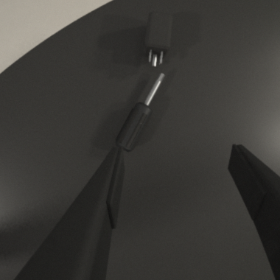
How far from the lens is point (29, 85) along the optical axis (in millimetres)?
241

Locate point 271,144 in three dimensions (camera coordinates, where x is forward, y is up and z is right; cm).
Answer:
(26.2, -1.1, 18.3)

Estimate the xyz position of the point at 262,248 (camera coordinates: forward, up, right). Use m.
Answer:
(0.265, -0.174, 0.184)

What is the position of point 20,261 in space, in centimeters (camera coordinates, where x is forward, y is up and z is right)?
(24.5, -17.9, -17.3)

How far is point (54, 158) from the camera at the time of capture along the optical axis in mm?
245

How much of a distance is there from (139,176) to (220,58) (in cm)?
18.4

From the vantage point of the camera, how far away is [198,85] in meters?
0.25

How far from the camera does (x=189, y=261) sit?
25.8cm

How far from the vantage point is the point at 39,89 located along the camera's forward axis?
0.794ft

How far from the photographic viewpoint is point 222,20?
254 mm

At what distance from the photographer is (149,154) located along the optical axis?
25.2cm

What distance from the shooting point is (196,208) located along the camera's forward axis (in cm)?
25.7

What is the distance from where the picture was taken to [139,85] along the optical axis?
0.25m
